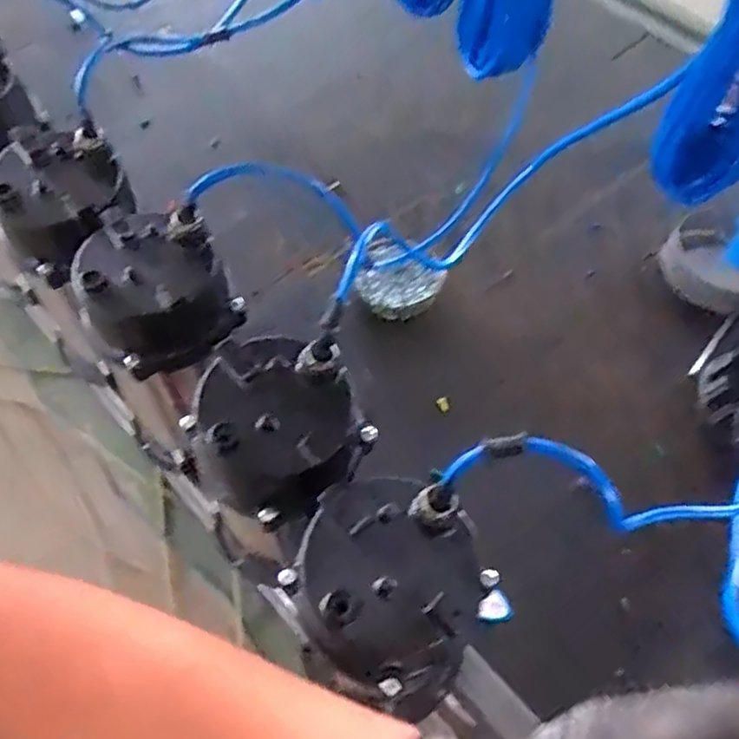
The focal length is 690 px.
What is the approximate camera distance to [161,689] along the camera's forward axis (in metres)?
0.298

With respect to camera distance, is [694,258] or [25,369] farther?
[25,369]

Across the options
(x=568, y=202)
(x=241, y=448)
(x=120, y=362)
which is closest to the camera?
(x=241, y=448)

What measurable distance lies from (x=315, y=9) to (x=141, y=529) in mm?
1125

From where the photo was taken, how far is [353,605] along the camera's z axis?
41.2cm

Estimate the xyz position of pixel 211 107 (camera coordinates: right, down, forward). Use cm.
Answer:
(-24.3, -40.1, 106.5)

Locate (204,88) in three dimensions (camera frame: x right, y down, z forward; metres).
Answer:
(-0.246, -0.418, 1.035)

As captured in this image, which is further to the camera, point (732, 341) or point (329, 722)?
point (732, 341)

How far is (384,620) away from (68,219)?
1.328 feet

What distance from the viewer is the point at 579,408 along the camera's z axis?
0.737 m

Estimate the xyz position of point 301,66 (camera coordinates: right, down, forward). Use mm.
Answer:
(-100, -446, 1023)

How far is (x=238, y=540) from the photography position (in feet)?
2.215

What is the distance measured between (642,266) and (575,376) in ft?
0.652

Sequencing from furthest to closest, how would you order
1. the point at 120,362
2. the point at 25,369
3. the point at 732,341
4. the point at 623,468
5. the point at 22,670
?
the point at 25,369, the point at 732,341, the point at 623,468, the point at 120,362, the point at 22,670

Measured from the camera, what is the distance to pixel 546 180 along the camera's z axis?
0.940 metres

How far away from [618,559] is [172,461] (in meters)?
0.439

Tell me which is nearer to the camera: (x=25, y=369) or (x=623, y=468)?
(x=623, y=468)

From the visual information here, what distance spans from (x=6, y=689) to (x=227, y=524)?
1.289 ft

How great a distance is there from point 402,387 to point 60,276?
0.500 meters

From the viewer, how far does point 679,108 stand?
0.475 m

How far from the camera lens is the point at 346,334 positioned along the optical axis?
0.927m

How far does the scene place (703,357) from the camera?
0.815m

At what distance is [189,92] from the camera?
40.22 inches
